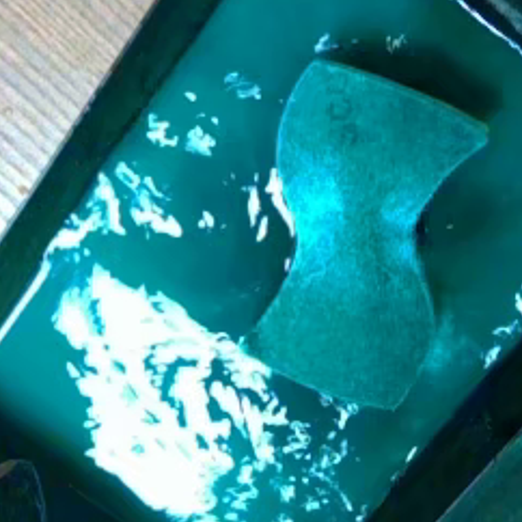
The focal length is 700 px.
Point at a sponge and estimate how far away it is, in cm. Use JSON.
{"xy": [376, 143], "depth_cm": 24.1}
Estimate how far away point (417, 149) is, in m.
0.241
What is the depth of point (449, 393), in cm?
29.2
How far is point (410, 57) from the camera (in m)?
0.262
